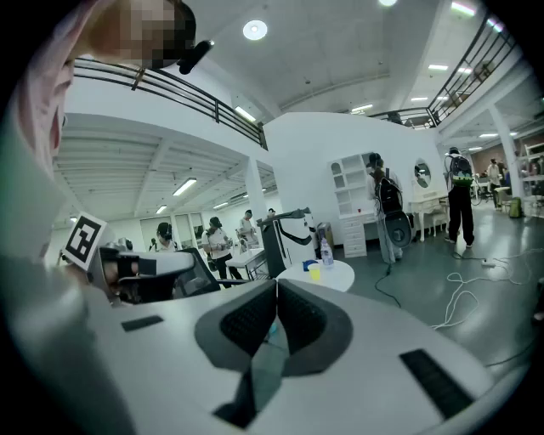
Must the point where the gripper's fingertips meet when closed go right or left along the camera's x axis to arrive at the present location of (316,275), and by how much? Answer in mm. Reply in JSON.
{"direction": "right", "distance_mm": 228}

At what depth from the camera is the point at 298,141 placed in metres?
2.795

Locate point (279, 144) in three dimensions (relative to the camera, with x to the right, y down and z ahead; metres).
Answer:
(0.036, -1.826, 3.043)

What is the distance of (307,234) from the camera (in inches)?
70.27

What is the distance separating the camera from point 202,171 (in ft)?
9.285

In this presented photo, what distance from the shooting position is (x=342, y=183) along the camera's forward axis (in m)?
2.332

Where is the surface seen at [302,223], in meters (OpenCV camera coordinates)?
(0.337, 0.114, 1.745)

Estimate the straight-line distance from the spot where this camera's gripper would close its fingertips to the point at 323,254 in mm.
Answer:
721

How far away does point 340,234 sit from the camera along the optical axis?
2.589 metres

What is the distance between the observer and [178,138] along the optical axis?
1306 mm

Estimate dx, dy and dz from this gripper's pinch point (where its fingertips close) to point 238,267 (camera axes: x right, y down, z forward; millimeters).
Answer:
(-611, 757, 1771)

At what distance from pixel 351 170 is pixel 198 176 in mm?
3621

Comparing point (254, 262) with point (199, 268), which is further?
point (254, 262)

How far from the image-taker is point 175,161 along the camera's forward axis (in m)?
2.018

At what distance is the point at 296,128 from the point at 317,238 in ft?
8.692

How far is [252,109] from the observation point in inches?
185.35

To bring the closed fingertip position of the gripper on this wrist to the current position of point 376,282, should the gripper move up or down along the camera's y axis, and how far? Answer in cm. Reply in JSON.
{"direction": "down", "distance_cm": 75.4}

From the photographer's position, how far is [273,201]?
19.991 feet

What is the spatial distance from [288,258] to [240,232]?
5.433 feet

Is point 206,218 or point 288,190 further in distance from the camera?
point 206,218

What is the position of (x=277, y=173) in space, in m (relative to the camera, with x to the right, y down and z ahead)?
(-0.007, -1.064, 3.144)

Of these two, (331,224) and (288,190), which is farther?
(288,190)

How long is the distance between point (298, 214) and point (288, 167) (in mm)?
1671

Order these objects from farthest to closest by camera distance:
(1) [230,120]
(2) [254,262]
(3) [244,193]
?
(3) [244,193] → (1) [230,120] → (2) [254,262]

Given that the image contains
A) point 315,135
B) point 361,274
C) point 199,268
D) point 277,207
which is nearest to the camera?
point 199,268

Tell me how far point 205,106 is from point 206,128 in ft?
2.404

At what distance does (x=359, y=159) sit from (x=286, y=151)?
65.68 inches
